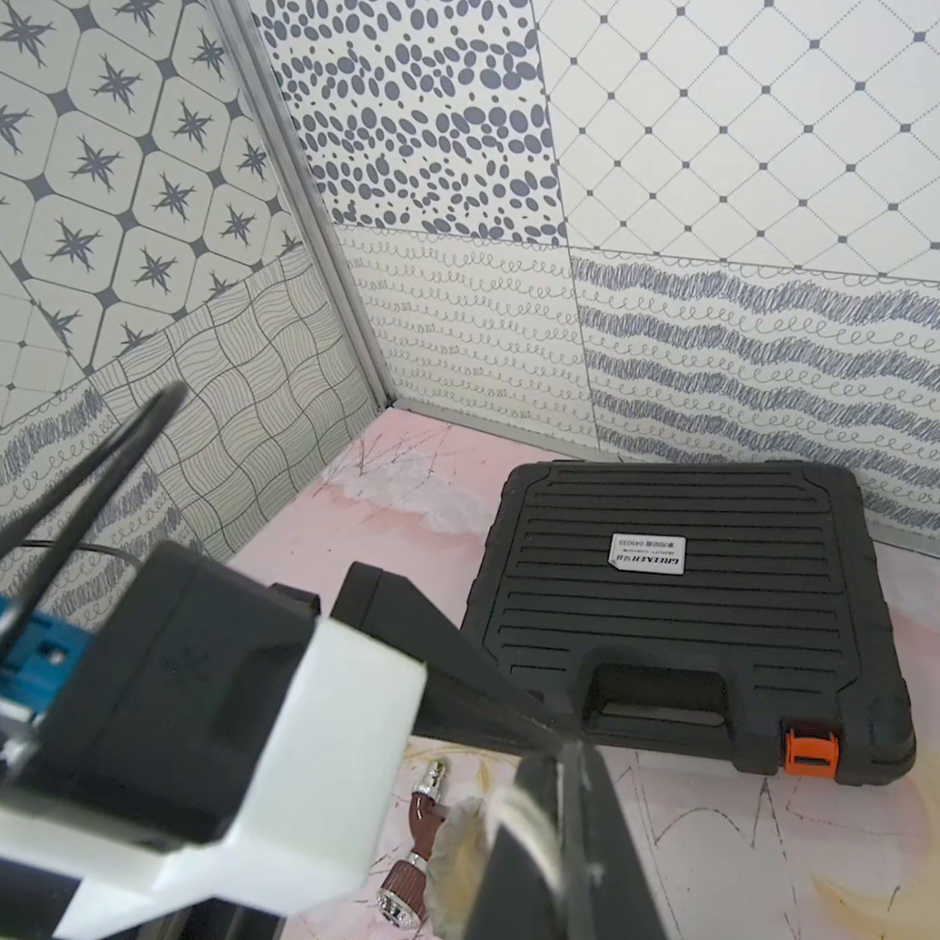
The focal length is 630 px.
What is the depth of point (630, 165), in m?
0.593
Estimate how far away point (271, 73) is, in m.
0.764
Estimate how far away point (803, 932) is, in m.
0.432
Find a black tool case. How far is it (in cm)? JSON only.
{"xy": [741, 650], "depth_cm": 50.7}
